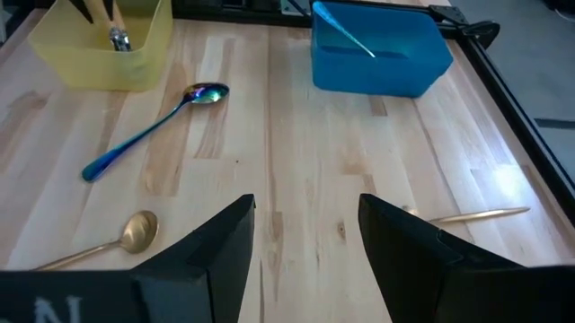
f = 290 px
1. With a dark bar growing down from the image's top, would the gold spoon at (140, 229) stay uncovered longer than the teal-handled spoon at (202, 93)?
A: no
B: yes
B
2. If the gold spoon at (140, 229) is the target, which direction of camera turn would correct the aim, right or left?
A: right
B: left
B
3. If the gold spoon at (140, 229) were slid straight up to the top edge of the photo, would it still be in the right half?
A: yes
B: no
B
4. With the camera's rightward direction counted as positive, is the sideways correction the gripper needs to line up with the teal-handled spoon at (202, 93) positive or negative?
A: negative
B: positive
A
